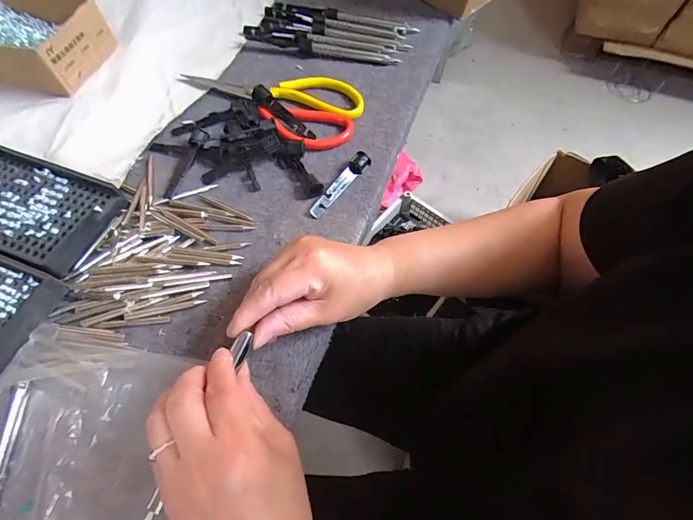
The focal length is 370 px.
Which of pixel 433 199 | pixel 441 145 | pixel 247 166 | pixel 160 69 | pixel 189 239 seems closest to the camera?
pixel 189 239

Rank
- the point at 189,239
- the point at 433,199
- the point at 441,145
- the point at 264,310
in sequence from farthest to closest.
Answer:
the point at 441,145 → the point at 433,199 → the point at 189,239 → the point at 264,310

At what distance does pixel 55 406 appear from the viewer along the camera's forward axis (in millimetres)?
265

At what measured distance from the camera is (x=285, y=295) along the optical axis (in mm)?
241

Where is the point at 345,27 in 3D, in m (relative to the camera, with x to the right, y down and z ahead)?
(-0.001, -0.306, 0.491)

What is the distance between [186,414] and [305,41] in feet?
1.480

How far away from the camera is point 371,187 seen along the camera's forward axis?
14.83 inches

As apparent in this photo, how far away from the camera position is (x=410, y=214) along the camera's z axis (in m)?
1.064

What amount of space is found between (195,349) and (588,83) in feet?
5.858

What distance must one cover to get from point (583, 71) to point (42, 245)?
72.85 inches

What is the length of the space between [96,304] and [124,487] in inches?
5.31

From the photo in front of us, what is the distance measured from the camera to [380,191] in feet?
1.235

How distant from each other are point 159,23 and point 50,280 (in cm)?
36.4

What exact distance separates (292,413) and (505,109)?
4.907ft

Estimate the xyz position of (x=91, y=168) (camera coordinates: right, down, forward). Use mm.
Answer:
(-254, -91, 372)

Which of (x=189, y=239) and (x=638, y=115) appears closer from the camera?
(x=189, y=239)

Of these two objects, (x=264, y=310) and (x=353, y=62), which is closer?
(x=264, y=310)

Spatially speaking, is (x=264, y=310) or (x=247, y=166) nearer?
(x=264, y=310)

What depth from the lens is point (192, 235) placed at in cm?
33.2

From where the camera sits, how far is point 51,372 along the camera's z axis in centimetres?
27.1

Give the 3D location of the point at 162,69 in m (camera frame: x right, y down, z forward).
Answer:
(-0.218, -0.226, 0.443)

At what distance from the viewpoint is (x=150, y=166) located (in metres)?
0.380

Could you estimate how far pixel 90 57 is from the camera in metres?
0.434
